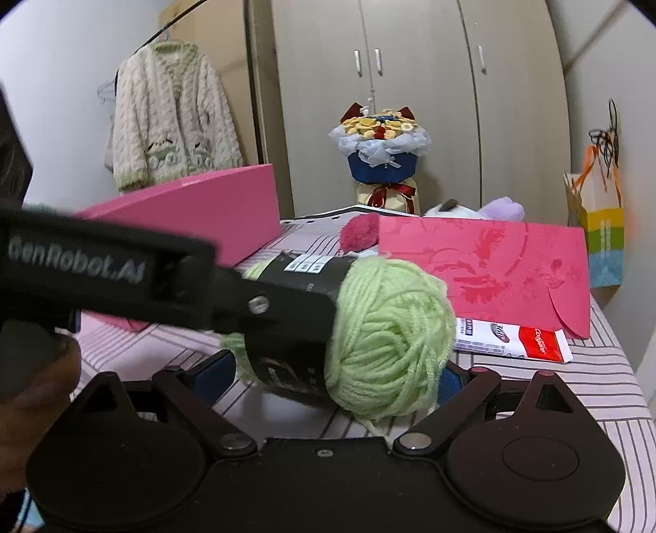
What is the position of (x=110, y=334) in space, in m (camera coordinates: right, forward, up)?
(-0.202, 0.235, -0.048)

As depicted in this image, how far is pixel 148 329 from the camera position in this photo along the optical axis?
9.58 inches

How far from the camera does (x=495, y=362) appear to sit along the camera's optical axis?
166mm

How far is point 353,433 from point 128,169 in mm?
1101

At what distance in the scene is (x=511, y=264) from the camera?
0.636 ft

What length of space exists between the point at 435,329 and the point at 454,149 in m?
0.987

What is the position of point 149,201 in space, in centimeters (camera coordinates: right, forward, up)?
(-15.6, 23.5, 7.4)

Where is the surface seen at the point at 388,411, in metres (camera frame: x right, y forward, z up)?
(0.025, 0.109, -0.050)

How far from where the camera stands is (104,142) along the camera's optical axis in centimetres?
120.0

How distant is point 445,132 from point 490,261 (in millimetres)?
872

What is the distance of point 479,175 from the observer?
0.885 meters

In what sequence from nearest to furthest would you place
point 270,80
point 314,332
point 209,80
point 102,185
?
1. point 314,332
2. point 209,80
3. point 270,80
4. point 102,185

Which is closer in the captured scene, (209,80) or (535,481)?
(535,481)

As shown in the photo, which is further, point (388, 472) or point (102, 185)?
point (102, 185)

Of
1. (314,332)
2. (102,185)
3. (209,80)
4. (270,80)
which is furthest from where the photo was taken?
(102,185)

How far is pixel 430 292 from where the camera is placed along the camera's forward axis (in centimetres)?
11.1

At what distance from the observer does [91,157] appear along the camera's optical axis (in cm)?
115.8

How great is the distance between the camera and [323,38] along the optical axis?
2.776 ft

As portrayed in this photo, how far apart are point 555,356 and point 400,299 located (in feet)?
0.457

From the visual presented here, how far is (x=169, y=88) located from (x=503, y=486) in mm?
1328

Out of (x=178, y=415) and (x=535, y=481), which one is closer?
(x=535, y=481)

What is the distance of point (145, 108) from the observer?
846 mm

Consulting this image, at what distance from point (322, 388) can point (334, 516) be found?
0.077 metres
